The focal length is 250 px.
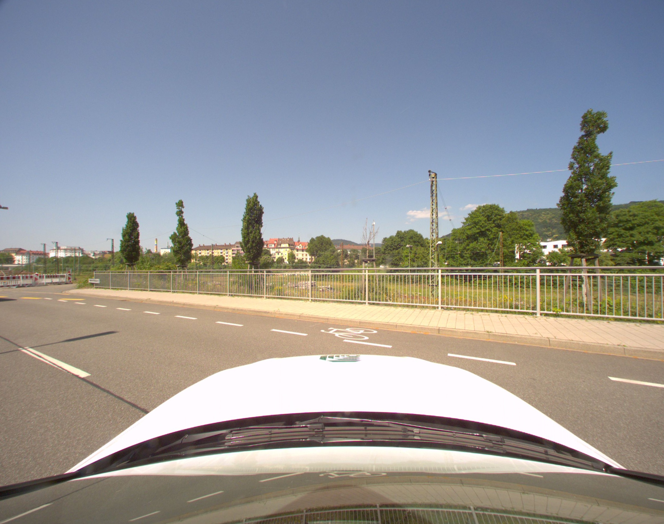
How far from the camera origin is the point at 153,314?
28.0 feet

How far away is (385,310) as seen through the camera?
780 cm

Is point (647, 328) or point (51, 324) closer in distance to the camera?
point (647, 328)

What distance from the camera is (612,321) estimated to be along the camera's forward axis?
5.87 metres

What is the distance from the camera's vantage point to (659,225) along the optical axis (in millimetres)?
54714

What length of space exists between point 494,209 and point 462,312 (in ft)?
275

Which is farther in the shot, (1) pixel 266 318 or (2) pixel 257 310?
(2) pixel 257 310

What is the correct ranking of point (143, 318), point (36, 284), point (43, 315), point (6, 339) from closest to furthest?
point (6, 339)
point (143, 318)
point (43, 315)
point (36, 284)

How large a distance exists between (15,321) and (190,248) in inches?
423

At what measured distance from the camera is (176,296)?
41.5 ft

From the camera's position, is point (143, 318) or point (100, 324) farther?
point (143, 318)

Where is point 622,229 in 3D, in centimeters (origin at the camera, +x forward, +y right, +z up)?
(5854, 6727, 716)

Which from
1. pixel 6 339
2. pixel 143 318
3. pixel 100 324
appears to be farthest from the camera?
pixel 143 318

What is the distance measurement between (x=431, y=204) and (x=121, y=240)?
1037 inches

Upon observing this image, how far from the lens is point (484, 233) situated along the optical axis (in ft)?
252

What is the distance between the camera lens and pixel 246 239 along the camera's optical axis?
545 inches

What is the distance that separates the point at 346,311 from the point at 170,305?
7.99m

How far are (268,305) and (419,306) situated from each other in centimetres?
551

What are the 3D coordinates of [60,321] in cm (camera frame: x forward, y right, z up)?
(750, -834, -183)

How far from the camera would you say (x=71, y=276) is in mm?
29739

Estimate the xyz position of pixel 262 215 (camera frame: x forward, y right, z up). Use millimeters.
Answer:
(14341, -4247, 2562)

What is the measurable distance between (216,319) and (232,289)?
5457mm

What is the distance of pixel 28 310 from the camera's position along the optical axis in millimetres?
9830
